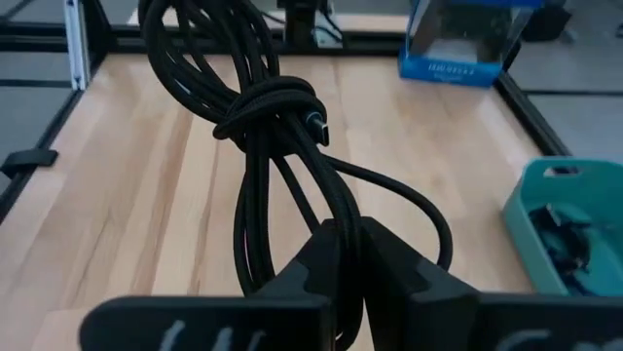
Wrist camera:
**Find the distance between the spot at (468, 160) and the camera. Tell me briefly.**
18.0 inches, roughly.

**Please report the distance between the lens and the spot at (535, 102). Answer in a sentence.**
The spot at (535, 102) sits about 73.8 inches away.

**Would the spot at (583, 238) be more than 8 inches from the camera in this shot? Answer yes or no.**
Yes

